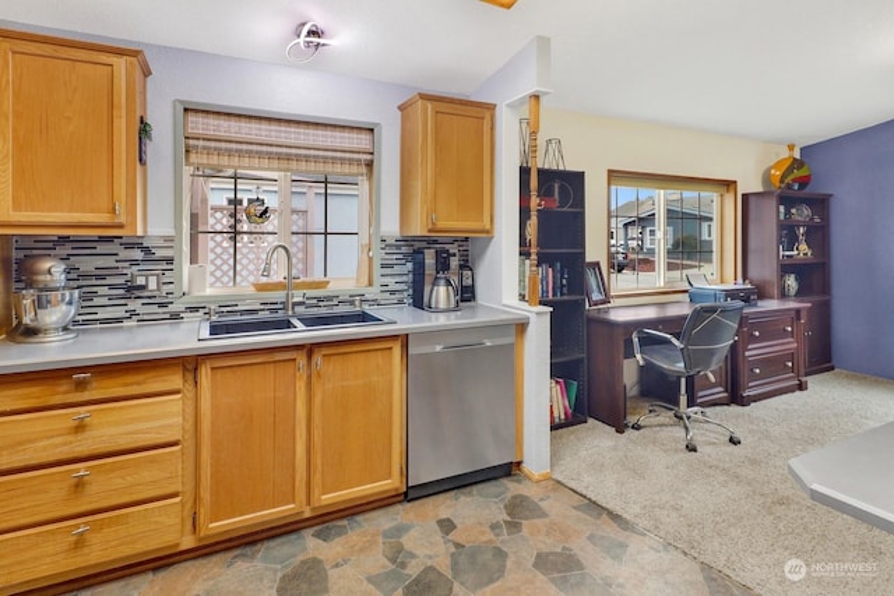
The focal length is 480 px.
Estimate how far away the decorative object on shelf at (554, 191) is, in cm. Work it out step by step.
Edge pixels: (538, 194), (574, 194)
Actual size ≈ 26.8 cm
Size in the image = 574 - 538 = 36 px
Distance = focal length × actual size / size in the image = 480 × 26.8 / 36 = 357.3 cm
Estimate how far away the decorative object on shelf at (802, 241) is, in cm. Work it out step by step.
Edge pixels: (797, 226), (805, 257)
Actual size ≈ 34.1 cm
Size in the image = √((805 - 797)² + (257 - 226)²) = 32 px
Distance = focal length × actual size / size in the image = 480 × 34.1 / 32 = 511.5 cm
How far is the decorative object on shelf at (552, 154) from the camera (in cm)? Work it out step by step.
Edge pixels: (553, 138), (553, 169)
Actual size ≈ 24.3 cm
Size in the image = 169 - 138 = 31 px
Distance = focal length × actual size / size in the image = 480 × 24.3 / 31 = 376.3 cm
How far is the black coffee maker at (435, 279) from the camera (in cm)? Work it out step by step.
Edge pixels: (435, 247), (435, 311)
Actual size ≈ 40.0 cm
Size in the image = 311 - 247 = 64 px
Distance = focal length × actual size / size in the image = 480 × 40.0 / 64 = 300.0 cm
